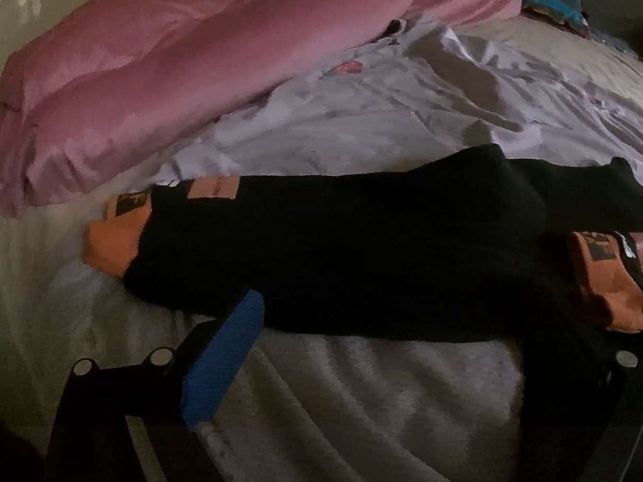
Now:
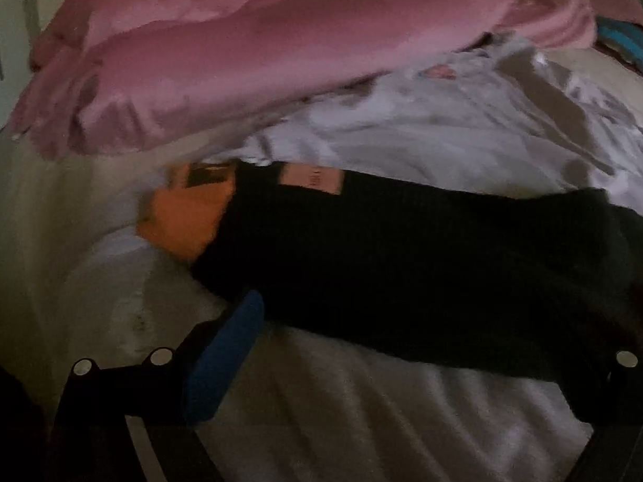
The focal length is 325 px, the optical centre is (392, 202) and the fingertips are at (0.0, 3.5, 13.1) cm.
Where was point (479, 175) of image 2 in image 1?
[371, 157]
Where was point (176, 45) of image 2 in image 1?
[95, 96]
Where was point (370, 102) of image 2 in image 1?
[268, 111]
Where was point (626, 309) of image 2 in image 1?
[539, 261]
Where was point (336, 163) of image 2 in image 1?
[237, 171]
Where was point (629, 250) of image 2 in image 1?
[541, 201]
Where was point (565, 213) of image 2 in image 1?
[452, 175]
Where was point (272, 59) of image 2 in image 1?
[176, 91]
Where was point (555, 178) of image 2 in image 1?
[454, 144]
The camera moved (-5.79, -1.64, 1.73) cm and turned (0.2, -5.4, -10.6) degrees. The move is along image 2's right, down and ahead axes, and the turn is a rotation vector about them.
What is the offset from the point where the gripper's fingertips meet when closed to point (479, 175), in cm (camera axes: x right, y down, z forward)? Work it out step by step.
Match in image 1: (371, 157)
Lens distortion: small
With the camera's turn undone = (371, 157) rotated by (-0.2, 5.4, 10.6) degrees = (410, 158)
Disparity in x = 410 − 479 = -69 px
Pixels from centre = 410 − 392 = 18 px
Depth = (focal length × move right − pixels from centre × move ahead) ÷ disparity = (325 × (-5.79) − 18 × 1.73) ÷ (-69) = (-1881.75 − 31.14) ÷ (-69) = -1912.89 ÷ (-69) = 27.7 cm
Right of the camera ≈ 7.6 cm
Down from the camera ≈ -2.3 cm
From the fingertips = (right, down, depth) − fingertips = (7.6, -2.3, 27.7) − (0.0, 3.5, 13.1) = (7.6, -5.8, 14.6) cm
Between the fingers? no
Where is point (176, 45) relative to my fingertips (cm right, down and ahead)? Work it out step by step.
Match in image 1: (95, 96)
Lens distortion: too large to triangulate
Depth by eye ≈ 19.9 cm
Right of the camera ≈ -17.7 cm
Down from the camera ≈ -12.8 cm
From the fingertips = (right, down, depth) − fingertips = (-17.7, -12.8, 19.9) − (0.0, 3.5, 13.1) = (-17.7, -16.3, 6.8) cm
Between the fingers? no
